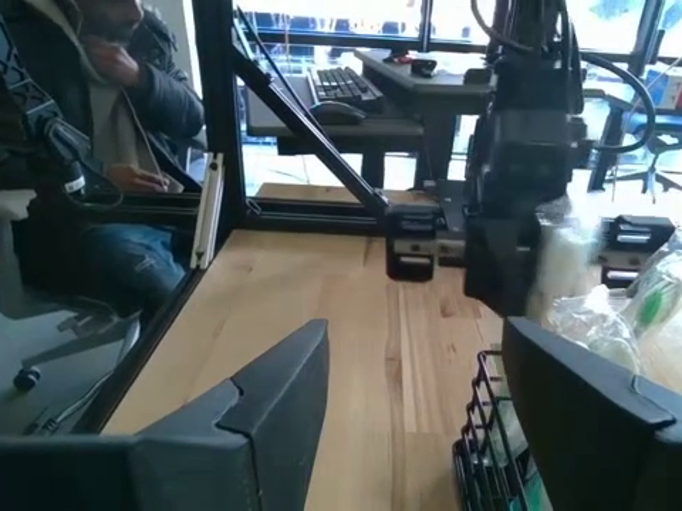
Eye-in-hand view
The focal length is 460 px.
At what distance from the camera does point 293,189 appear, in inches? 29.3in
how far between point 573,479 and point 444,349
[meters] 0.373m
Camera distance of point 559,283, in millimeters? 253mm
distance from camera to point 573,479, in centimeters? 7.2cm
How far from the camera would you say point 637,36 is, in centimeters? 291.4cm
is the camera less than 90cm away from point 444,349 Yes
